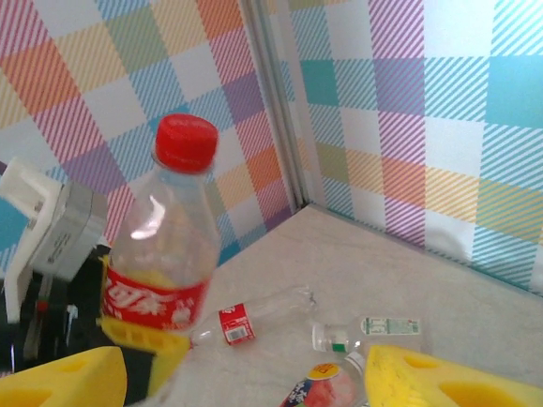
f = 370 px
Please state the horizontal and vertical adjustment that aligns the gripper's axis with the pink bottle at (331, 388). In centimeters, please. A rough figure will do.
Answer:
11 cm to the right, 32 cm down
How much more must the gripper move forward for its fingers to be level with the pink bottle? In centimeters, please. A rough figure will do.
Answer:
26 cm
